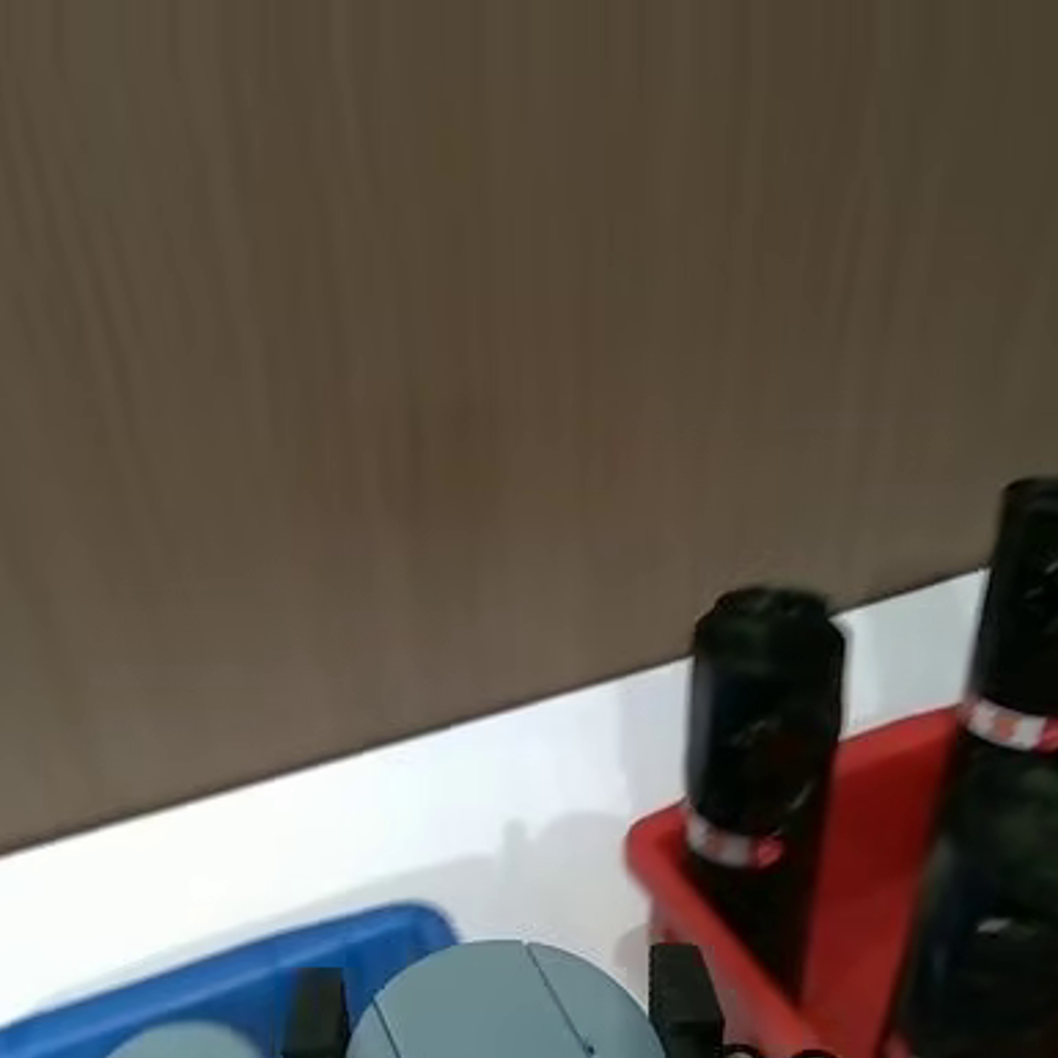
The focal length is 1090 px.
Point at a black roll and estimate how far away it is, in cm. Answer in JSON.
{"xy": [770, 652], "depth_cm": 27.7}
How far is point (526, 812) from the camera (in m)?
0.47
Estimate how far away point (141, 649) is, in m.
0.44
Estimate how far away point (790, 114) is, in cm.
42.8
